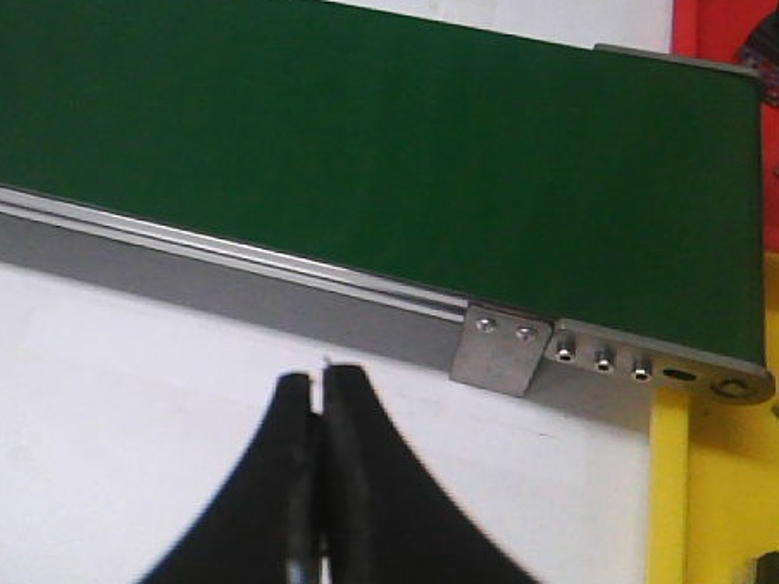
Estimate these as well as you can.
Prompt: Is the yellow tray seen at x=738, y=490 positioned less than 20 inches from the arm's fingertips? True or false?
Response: True

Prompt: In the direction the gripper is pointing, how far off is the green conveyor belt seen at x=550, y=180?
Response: 24.8 centimeters.

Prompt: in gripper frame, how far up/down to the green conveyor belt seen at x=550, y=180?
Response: Shift 4.7 centimeters down.

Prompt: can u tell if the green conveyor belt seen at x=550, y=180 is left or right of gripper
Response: I'd say right.

